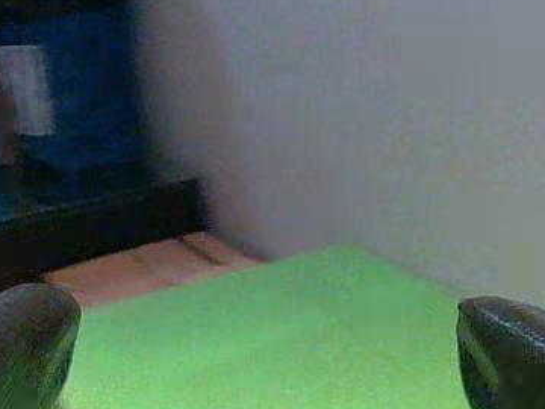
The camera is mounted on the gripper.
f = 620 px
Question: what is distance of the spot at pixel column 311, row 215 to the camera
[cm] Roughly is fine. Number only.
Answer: 89

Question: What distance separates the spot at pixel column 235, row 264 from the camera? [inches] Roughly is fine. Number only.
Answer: 39

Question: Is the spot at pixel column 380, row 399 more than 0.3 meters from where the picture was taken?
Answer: yes

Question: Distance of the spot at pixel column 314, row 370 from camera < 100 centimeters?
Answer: yes

